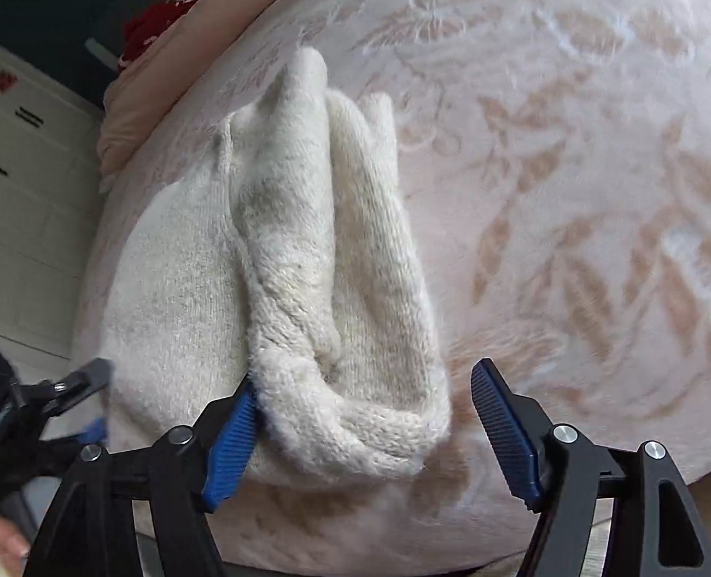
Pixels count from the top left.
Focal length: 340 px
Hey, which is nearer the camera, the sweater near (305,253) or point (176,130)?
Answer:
The sweater near (305,253)
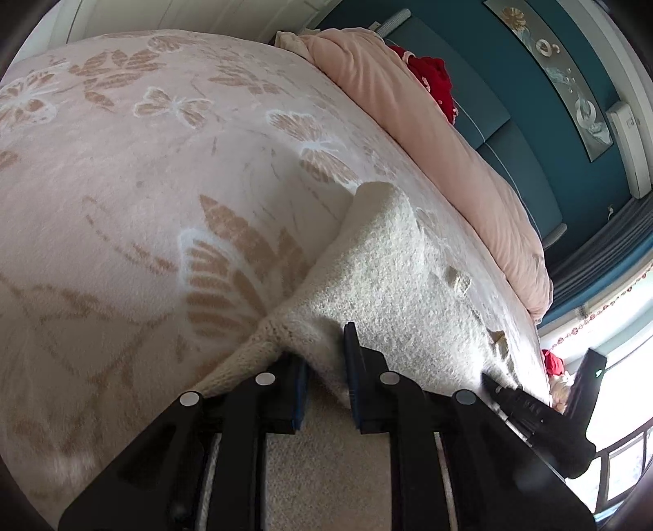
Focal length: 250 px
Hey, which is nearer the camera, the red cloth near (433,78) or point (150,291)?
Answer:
Point (150,291)
